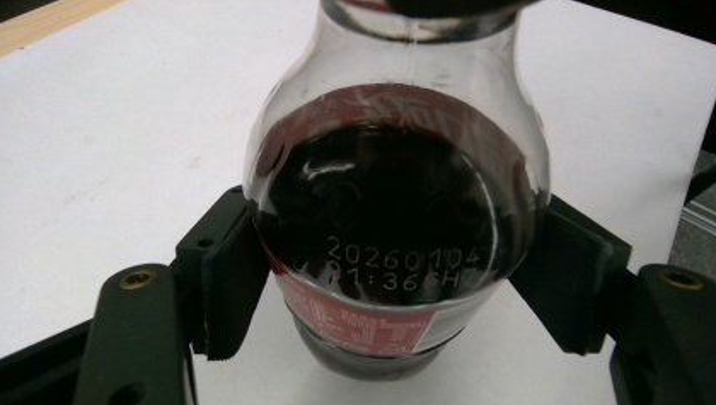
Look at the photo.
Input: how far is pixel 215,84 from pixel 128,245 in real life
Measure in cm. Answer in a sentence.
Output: It comes to 14.7 cm.
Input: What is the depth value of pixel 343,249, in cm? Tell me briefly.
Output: Maybe 6.8 cm.
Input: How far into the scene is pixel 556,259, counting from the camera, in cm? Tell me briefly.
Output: Maybe 8.6 cm.
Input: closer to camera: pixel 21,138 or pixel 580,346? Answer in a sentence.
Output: It looks like pixel 580,346 is nearer.
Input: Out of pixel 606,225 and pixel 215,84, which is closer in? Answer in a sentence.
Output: Pixel 606,225 is nearer the lens.
